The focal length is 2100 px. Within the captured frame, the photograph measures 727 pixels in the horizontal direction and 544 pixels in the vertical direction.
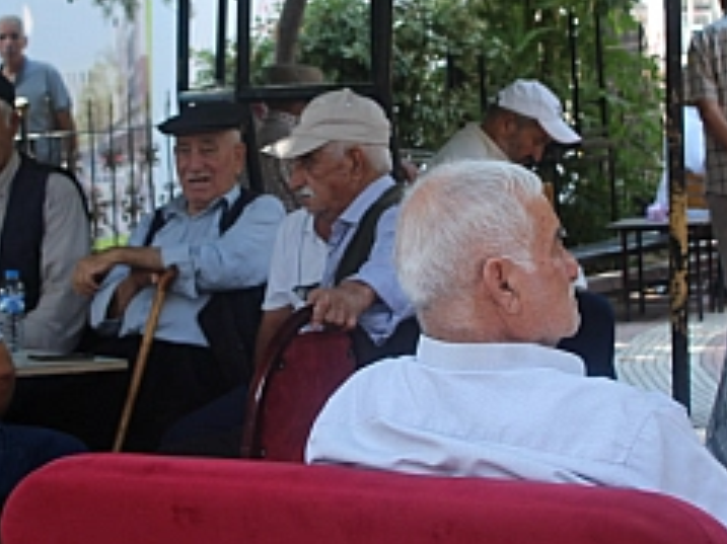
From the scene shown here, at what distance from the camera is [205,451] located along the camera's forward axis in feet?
18.5

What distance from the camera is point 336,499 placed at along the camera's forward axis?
2.55m

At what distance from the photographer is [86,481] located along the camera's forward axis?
274 centimetres

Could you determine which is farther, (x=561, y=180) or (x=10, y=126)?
(x=561, y=180)

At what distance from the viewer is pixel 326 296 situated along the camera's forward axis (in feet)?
16.4

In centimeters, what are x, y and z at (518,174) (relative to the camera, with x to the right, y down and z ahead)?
(23, -14, 306)

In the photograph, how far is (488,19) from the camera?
1492cm

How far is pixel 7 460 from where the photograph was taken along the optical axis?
5127 mm

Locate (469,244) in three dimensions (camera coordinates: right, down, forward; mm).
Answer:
(148, -38, 2919)

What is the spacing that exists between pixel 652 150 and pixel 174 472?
13.3 meters

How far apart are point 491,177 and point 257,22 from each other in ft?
45.6

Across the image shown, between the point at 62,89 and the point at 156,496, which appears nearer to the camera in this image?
the point at 156,496

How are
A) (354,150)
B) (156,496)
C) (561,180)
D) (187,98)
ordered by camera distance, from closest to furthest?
1. (156,496)
2. (354,150)
3. (187,98)
4. (561,180)

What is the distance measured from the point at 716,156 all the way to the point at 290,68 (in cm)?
187

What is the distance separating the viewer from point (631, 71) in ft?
51.4

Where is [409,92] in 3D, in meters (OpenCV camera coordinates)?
(0.31, -1.23, 14.34)

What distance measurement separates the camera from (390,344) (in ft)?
16.6

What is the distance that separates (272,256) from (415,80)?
8.68 meters

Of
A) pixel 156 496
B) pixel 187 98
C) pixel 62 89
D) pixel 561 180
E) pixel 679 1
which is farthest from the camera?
pixel 561 180

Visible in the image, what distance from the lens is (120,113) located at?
1616 cm

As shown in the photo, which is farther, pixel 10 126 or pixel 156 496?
pixel 10 126

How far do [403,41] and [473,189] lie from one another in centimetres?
1148

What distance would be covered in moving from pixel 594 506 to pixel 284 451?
2633 mm
